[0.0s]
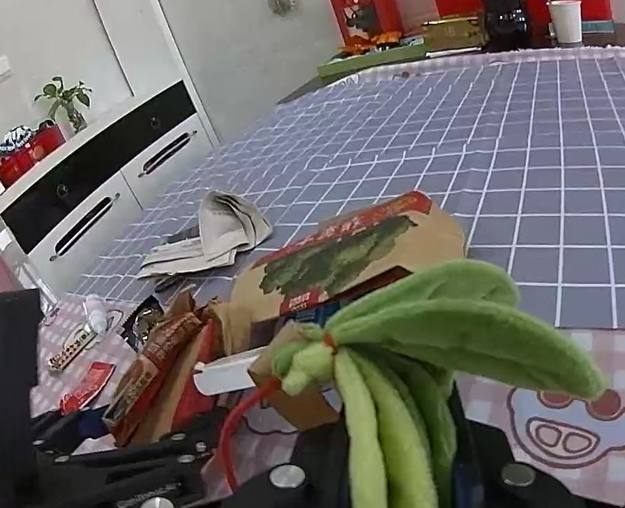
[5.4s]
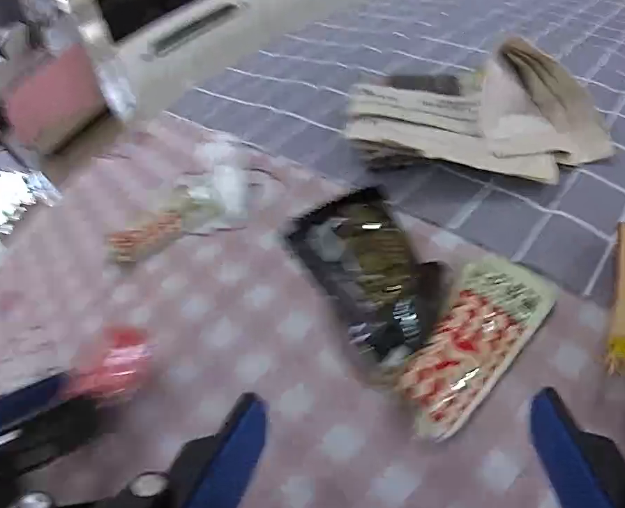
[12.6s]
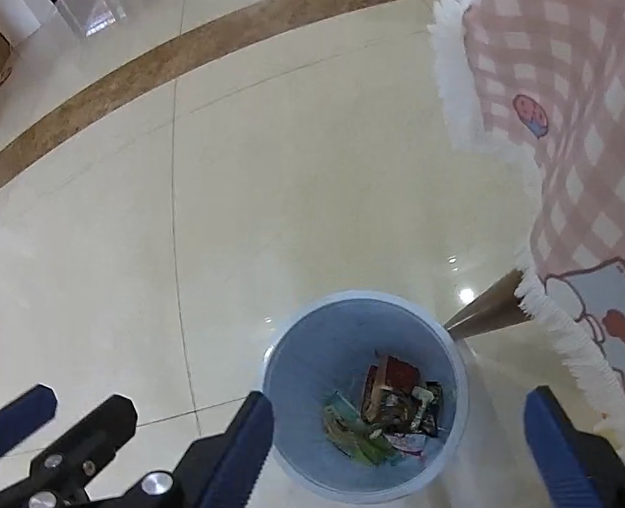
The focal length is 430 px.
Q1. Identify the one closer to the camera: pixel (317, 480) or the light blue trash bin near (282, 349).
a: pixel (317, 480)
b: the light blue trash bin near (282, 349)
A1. a

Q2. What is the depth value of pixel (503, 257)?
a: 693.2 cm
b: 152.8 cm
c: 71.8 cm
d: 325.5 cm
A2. c

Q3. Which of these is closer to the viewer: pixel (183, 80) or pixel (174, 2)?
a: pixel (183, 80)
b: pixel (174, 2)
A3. a

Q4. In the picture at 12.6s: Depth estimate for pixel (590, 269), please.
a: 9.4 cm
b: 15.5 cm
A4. b

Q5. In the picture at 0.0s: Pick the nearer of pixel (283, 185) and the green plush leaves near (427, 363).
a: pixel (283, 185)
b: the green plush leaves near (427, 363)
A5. b

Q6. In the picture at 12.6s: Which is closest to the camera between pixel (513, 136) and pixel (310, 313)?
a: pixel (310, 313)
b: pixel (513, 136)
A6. b

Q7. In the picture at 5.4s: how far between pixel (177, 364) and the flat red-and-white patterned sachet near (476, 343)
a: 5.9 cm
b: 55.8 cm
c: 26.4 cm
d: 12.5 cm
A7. d

